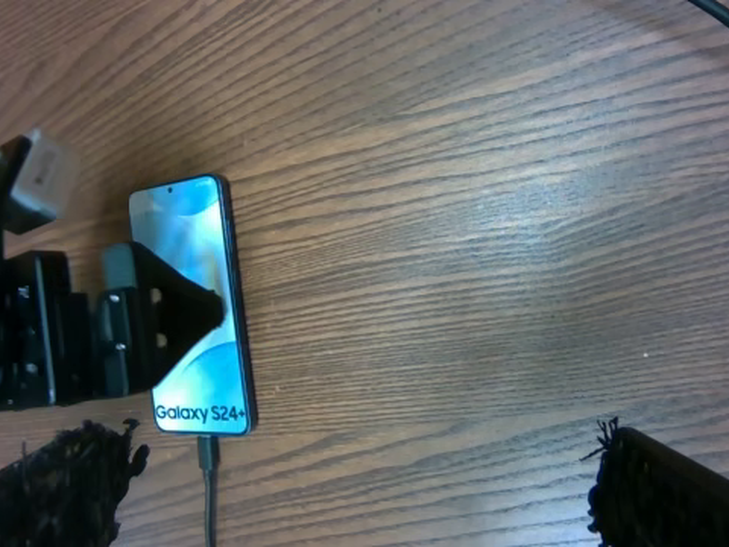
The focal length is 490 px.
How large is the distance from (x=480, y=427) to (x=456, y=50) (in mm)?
190

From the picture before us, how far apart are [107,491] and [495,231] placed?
0.654 feet

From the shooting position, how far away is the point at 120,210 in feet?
1.07

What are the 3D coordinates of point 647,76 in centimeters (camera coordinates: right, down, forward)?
(12.5, -8.7, 21.5)

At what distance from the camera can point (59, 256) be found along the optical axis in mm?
210

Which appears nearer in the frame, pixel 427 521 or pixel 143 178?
pixel 427 521

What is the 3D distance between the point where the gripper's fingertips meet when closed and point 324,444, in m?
0.20

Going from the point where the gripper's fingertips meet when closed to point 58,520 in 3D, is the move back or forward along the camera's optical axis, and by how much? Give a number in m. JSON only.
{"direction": "back", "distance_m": 0.020}

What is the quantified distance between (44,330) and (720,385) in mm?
288

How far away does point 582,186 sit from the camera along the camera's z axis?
227 millimetres

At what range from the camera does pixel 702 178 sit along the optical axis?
0.689ft

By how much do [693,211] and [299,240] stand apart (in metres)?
0.19

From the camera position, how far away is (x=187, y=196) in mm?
296

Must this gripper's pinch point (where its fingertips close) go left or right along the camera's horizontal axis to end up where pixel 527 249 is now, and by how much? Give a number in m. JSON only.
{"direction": "right", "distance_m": 0.079}

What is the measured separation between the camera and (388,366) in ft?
0.88

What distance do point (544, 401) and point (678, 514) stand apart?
0.17 m

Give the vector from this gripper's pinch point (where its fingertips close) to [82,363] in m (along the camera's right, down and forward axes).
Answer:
(-0.120, 0.004, 0.114)

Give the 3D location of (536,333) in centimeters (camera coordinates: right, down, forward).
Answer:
(8.4, 2.9, 23.9)

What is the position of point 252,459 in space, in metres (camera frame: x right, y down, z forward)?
(-0.068, 0.114, 0.302)

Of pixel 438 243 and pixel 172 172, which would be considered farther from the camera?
pixel 172 172

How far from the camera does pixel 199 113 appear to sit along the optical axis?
30.0 centimetres

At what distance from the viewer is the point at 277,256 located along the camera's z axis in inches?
11.30

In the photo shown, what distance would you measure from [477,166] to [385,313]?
9.0cm

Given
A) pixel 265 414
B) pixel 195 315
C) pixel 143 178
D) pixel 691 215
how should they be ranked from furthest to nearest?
1. pixel 143 178
2. pixel 265 414
3. pixel 195 315
4. pixel 691 215

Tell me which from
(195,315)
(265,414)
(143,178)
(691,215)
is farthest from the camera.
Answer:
(143,178)

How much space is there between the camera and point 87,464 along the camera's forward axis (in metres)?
0.08

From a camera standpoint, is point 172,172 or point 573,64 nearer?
point 573,64
